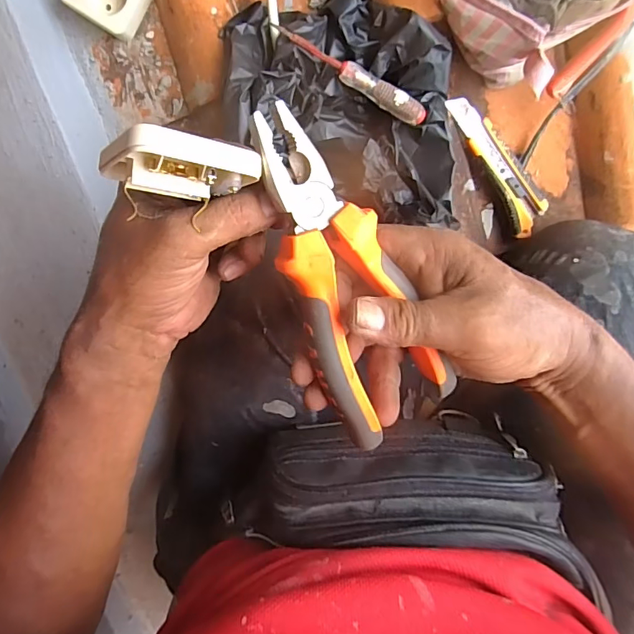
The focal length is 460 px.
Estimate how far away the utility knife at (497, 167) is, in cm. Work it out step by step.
Edges: (458, 97), (531, 232)
Actual size parallel to the image plane ≈ 15.4 cm
Size in pixels = √((531 − 458)² + (232 − 97)²) = 153 px
Distance = focal length × actual size / size in pixels = 460 × 15.4 / 153 = 46.3 cm
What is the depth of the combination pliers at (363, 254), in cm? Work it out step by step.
Edges: (278, 100), (372, 449)
Actual size parallel to the image plane ≈ 19.6 cm
Size in pixels = √((372 − 278)² + (449 − 100)²) = 361 px
Distance = focal length × actual size / size in pixels = 460 × 19.6 / 361 = 25.0 cm
